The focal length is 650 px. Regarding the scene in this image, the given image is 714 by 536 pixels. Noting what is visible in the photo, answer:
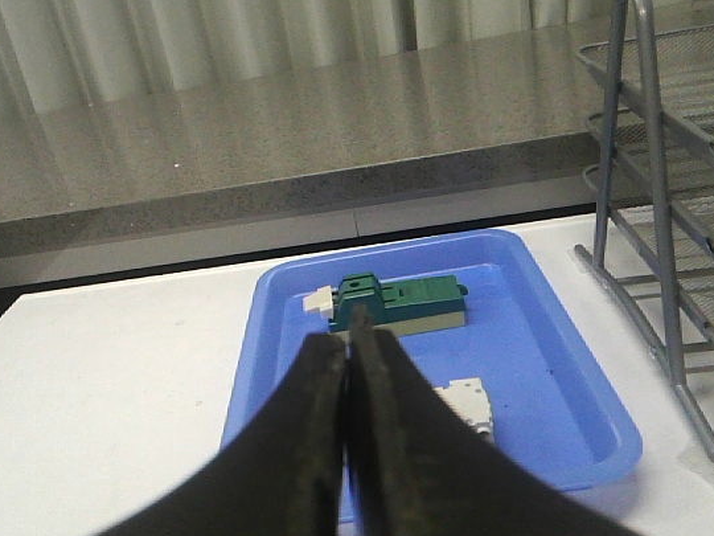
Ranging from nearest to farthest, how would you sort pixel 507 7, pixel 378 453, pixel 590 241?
pixel 378 453 → pixel 590 241 → pixel 507 7

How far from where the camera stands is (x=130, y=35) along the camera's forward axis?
122.6 cm

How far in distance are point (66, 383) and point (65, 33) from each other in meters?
0.906

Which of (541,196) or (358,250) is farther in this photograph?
(541,196)

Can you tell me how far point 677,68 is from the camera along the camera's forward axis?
572 mm

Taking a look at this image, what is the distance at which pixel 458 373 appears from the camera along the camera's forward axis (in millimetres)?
508

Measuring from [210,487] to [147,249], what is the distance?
2.352 ft

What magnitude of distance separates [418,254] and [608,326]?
19.2 cm

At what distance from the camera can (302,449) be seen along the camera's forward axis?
80mm

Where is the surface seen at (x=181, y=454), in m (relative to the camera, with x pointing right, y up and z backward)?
(-0.129, -0.137, -0.489)

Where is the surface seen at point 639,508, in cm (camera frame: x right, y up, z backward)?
(16.0, -13.6, -38.4)

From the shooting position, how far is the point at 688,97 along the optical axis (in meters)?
0.530

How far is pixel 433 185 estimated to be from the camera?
70.0 centimetres

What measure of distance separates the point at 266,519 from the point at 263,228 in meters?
0.678

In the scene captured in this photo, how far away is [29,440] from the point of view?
53.5 centimetres

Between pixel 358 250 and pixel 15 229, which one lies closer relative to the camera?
pixel 358 250

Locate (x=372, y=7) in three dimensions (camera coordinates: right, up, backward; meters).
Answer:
(0.028, 0.473, -1.153)

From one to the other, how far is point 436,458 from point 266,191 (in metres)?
0.646

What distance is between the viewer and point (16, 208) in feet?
2.506

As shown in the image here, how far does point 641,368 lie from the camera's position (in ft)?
1.594

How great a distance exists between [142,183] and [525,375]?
50.4 centimetres

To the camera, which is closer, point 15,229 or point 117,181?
point 15,229

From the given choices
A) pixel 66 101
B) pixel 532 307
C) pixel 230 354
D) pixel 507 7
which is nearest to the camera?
pixel 532 307
